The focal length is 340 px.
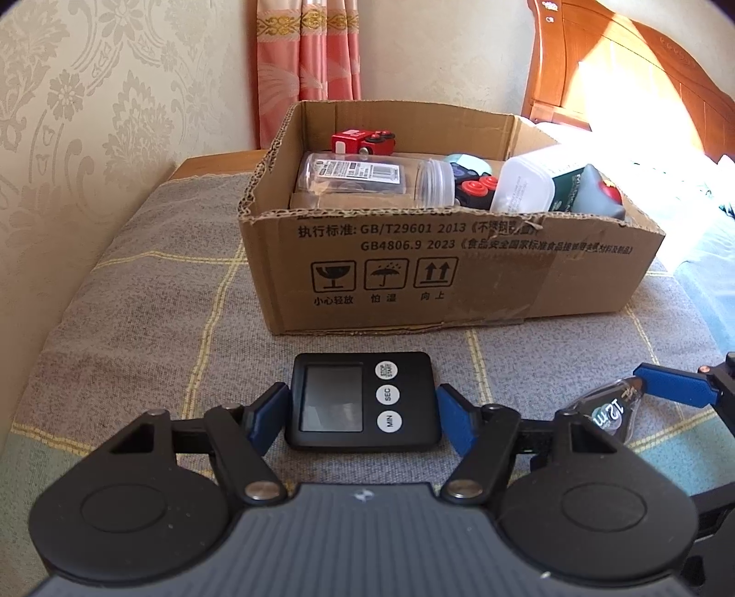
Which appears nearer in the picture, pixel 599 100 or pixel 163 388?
pixel 163 388

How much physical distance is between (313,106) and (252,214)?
232 millimetres

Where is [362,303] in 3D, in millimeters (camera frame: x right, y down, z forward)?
(0, -3, 173)

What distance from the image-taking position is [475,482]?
0.06 metres

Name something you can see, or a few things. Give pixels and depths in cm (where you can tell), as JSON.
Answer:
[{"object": "wooden headboard", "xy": [619, 64]}, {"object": "curtain", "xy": [308, 50], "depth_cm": 60.3}, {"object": "red toy train", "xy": [362, 140], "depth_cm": 30.0}, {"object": "cardboard box", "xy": [459, 270], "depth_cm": 16.3}, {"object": "clear jar", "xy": [367, 176]}, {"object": "black digital timer", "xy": [362, 400], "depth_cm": 14.6}]

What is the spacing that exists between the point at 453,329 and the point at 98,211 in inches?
12.59

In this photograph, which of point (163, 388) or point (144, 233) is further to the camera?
point (144, 233)

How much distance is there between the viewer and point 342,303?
17.2 centimetres

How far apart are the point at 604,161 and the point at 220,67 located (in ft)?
3.50

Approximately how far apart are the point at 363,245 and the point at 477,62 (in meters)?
1.40

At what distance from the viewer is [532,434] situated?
0.09 m

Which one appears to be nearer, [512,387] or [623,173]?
[512,387]

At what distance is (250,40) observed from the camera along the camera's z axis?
578 millimetres

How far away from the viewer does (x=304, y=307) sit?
0.563 ft

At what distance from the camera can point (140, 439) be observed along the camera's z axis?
75 millimetres

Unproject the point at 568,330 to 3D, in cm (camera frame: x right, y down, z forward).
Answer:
(13.7, 1.4, 19.9)

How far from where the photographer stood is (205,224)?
256mm

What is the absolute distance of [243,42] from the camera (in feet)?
1.77
